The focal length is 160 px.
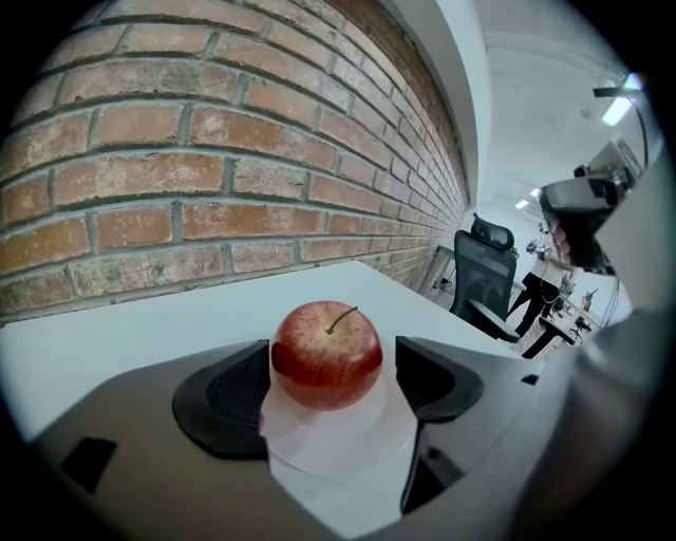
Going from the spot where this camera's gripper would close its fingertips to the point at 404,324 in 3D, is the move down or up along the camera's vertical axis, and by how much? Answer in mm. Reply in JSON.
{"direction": "down", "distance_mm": 33}

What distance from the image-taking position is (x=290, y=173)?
0.21 m

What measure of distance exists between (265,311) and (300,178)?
0.671 feet

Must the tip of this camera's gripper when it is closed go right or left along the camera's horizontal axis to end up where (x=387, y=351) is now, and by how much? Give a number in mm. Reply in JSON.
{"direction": "right", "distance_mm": 55}

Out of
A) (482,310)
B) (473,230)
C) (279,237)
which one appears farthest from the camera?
(473,230)

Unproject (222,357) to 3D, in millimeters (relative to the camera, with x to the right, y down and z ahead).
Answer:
(-45, 36, 51)

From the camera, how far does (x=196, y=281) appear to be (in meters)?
0.18

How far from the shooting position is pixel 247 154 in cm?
16.3

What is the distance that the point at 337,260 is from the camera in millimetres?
378

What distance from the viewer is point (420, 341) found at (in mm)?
69

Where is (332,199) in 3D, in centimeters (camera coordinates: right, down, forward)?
(-0.7, -13.2, 28.9)

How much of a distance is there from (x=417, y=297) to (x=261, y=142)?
1.233 ft

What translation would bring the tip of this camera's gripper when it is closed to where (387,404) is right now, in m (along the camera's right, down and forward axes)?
(0.040, 0.074, 0.008)

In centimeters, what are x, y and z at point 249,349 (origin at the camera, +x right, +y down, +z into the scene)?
(-3.9, 3.6, 6.2)

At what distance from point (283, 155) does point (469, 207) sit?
9.228 feet

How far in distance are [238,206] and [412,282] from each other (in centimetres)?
109.3

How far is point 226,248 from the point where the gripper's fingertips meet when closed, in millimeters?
201

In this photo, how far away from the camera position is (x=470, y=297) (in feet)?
2.20

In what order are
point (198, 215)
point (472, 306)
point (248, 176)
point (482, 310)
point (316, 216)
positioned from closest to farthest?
point (198, 215) < point (248, 176) < point (316, 216) < point (482, 310) < point (472, 306)

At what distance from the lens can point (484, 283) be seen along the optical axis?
65.9 centimetres

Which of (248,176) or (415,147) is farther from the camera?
(415,147)

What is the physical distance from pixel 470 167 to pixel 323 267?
1365 millimetres

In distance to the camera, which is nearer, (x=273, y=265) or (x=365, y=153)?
(x=273, y=265)

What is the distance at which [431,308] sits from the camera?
276mm

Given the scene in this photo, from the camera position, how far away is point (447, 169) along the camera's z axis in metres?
0.68

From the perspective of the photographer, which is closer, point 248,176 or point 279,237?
point 248,176

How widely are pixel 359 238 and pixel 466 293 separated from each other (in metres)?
0.69
